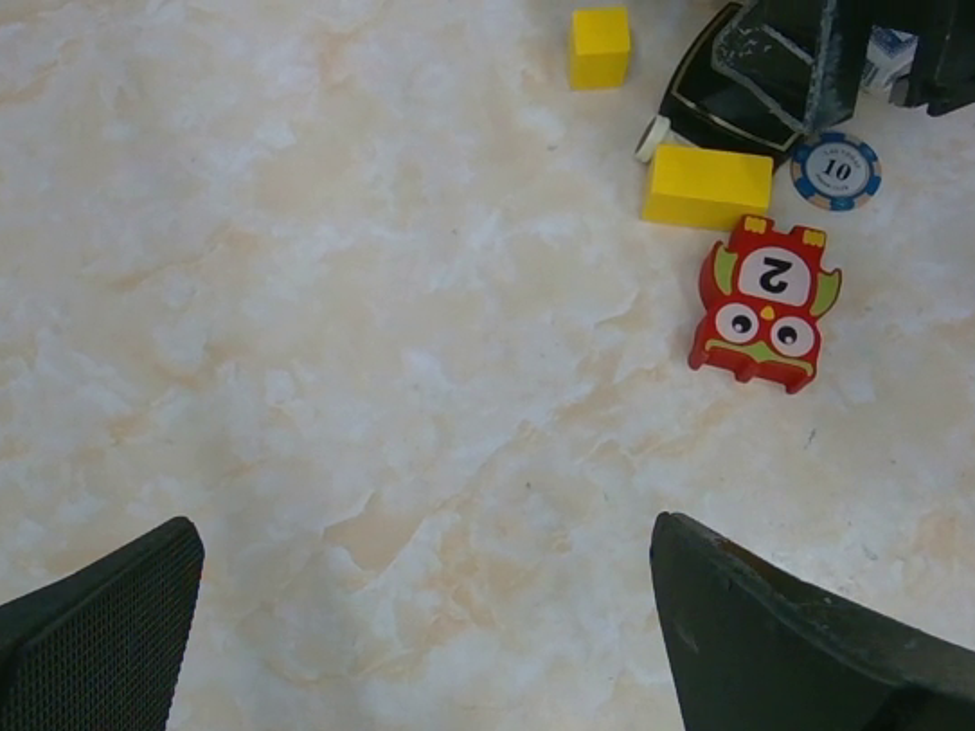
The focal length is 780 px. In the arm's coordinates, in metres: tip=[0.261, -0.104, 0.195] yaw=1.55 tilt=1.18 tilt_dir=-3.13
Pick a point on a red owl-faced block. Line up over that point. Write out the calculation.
Red owl-faced block: pixel (769, 292)
Spot straight below the gripper: (455, 611)
Offset right in the picture ≈ 0.134 m
Offset up in the picture ≈ 0.129 m
Picture right, in the arm's axes = (cos(yaw), sin(yaw)) = (cos(1.55), sin(1.55)) = (0.021, 1.000)
Picture up, in the arm's axes = (-sin(yaw), cos(yaw)) = (-1.000, 0.021)
Move = offset right × picture right + offset up × picture up = 0.134 × (0.021, 1.000) + 0.129 × (-1.000, 0.021) = (-0.126, 0.137) m
New position = tip + move = (0.261, -0.104) + (-0.126, 0.137) = (0.135, 0.033) m
Distance to move = √((-0.126)² + 0.137²) = 0.186 m
Lined up already (within 0.02 m)? 0.186 ≥ 0.02, so no
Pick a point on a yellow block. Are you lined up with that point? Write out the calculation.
Yellow block: pixel (711, 184)
Spot straight below the gripper: (455, 611)
Offset right in the picture ≈ 0.113 m
Offset up in the picture ≈ 0.177 m
Picture right, in the arm's axes = (cos(yaw), sin(yaw)) = (cos(1.55), sin(1.55)) = (0.021, 1.000)
Picture up, in the arm's axes = (-sin(yaw), cos(yaw)) = (-1.000, 0.021)
Move = offset right × picture right + offset up × picture up = 0.113 × (0.021, 1.000) + 0.177 × (-1.000, 0.021) = (-0.175, 0.117) m
New position = tip + move = (0.261, -0.104) + (-0.175, 0.117) = (0.086, 0.013) m
Distance to move = √((-0.175)² + 0.117²) = 0.211 m
Lined up (within 0.02 m)? 0.211 ≥ 0.02, so no
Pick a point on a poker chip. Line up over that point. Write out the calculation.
Poker chip: pixel (839, 171)
Spot straight below the gripper: (455, 611)
Offset right in the picture ≈ 0.179 m
Offset up in the picture ≈ 0.196 m
Picture right, in the arm's axes = (cos(yaw), sin(yaw)) = (cos(1.55), sin(1.55)) = (0.021, 1.000)
Picture up, in the arm's axes = (-sin(yaw), cos(yaw)) = (-1.000, 0.021)
Move = offset right × picture right + offset up × picture up = 0.179 × (0.021, 1.000) + 0.196 × (-1.000, 0.021) = (-0.192, 0.183) m
New position = tip + move = (0.261, -0.104) + (-0.192, 0.183) = (0.069, 0.079) m
Distance to move = √((-0.192)² + 0.183²) = 0.265 m
Lined up already (within 0.02 m)? 0.265 ≥ 0.02, so no
